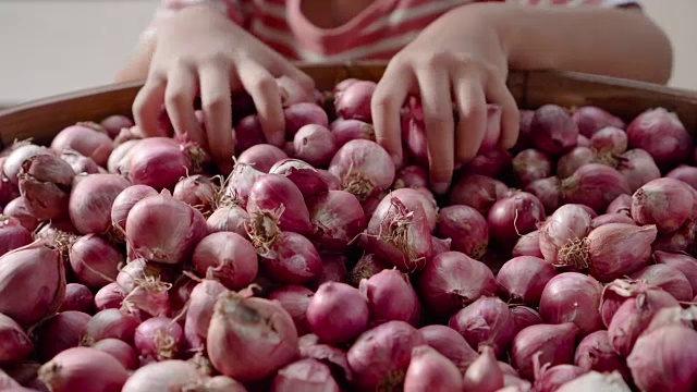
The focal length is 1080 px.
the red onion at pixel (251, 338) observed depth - 42.1 cm
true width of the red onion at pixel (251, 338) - 3.6 cm
